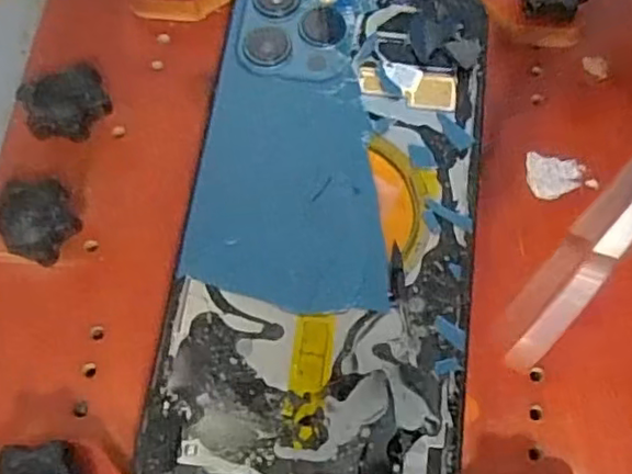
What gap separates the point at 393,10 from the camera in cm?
20.7

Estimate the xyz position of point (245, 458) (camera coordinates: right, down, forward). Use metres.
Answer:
(-0.017, 0.053, 0.160)

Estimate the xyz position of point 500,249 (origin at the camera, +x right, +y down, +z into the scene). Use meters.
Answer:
(0.053, 0.004, 0.185)

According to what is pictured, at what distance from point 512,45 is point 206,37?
96mm

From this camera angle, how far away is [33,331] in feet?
0.599

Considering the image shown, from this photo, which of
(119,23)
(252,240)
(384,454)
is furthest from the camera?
(119,23)

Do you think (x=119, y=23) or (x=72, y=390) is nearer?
(x=72, y=390)

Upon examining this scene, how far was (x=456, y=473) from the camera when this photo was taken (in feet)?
0.509

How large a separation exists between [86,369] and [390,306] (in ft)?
0.268

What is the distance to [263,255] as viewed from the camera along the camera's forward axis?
0.179 m

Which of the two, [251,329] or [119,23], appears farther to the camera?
[119,23]

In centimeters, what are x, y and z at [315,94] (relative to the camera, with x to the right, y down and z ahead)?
(0.0, -4.1, 19.7)

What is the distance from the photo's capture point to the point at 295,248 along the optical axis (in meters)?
0.180

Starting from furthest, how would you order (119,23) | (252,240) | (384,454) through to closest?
(119,23) → (252,240) → (384,454)

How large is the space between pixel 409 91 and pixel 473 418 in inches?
3.72

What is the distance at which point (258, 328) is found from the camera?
0.172m

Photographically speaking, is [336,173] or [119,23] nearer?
[336,173]

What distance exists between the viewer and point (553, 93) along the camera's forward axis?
203 millimetres

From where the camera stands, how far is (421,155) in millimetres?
188

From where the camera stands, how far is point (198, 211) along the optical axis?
18.4 centimetres

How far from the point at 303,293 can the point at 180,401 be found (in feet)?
0.134

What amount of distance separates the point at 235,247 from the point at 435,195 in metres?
0.056

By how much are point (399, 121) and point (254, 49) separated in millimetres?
48
